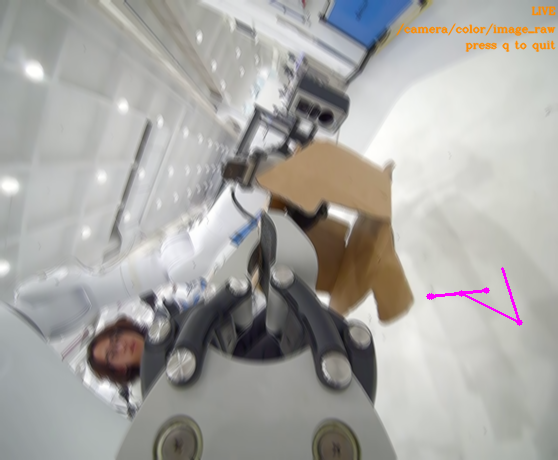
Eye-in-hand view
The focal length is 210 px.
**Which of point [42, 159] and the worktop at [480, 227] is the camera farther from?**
point [42, 159]

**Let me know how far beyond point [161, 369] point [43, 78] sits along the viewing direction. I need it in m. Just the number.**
2.20

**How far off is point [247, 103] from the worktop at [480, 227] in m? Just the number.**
6.06

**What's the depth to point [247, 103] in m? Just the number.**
5.34

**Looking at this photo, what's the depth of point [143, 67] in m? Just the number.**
3.44

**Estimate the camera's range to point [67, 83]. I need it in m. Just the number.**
2.55

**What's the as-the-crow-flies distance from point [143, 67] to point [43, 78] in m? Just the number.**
1.60

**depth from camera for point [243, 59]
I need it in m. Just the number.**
4.88

